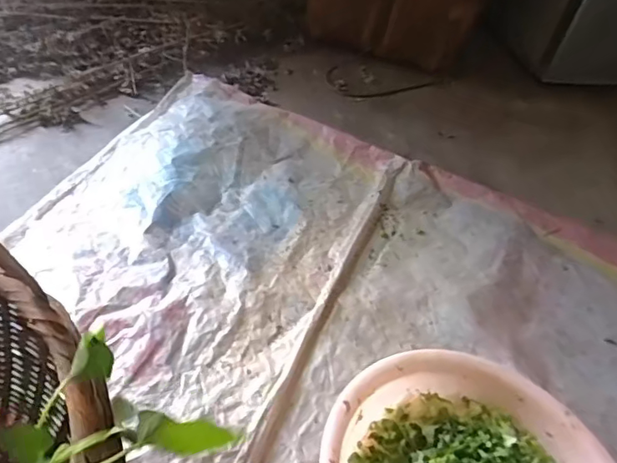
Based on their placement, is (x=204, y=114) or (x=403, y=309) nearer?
(x=403, y=309)

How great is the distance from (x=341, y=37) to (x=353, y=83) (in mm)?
129

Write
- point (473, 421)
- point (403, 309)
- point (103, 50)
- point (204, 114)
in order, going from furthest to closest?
point (103, 50) → point (204, 114) → point (403, 309) → point (473, 421)

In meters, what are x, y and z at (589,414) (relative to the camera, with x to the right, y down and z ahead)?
(0.427, 0.278, 0.917)

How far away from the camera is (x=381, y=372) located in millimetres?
743

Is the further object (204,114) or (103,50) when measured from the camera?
(103,50)

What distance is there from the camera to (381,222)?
108.3 centimetres

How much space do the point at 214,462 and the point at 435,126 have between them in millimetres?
911

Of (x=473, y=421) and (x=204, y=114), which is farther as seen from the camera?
(x=204, y=114)

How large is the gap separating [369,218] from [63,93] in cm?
74.3

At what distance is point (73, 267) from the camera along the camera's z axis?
2.921ft

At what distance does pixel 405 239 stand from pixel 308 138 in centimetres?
32.7

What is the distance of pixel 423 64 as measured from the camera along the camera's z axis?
4.748 feet

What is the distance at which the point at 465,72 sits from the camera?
151.6 centimetres

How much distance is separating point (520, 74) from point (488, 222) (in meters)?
0.56

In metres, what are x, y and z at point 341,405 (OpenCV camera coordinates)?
(0.038, 0.218, 0.708)

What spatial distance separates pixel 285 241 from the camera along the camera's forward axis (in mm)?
1017

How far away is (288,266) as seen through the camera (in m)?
0.98

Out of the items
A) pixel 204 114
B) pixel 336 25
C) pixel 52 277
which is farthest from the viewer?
pixel 336 25

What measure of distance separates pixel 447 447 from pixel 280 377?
0.24 m

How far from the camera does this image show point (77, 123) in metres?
1.13

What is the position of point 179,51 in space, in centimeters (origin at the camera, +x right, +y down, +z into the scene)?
(-32.4, -45.3, 129.5)

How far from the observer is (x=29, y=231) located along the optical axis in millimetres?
922
